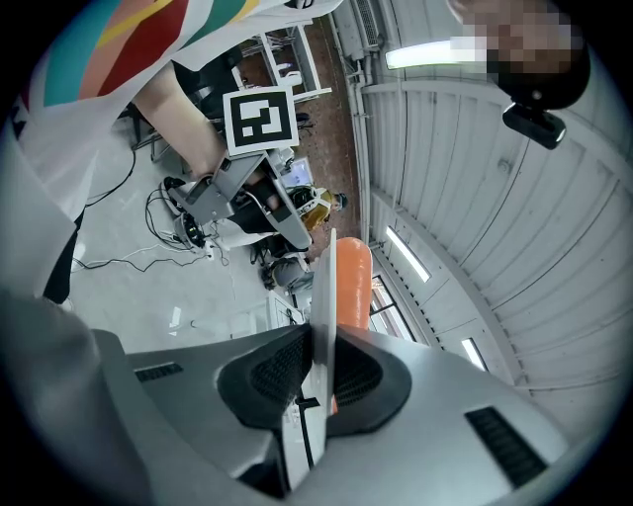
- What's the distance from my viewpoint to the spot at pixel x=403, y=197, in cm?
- 232.2 centimeters
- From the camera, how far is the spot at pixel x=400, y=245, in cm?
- 234.3 centimeters
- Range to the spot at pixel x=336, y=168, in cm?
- 270.2 centimeters
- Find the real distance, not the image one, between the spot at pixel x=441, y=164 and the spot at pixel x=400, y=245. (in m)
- 1.388 meters
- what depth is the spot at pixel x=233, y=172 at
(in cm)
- 12.1 centimeters
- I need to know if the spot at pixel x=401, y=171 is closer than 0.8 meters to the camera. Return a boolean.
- false
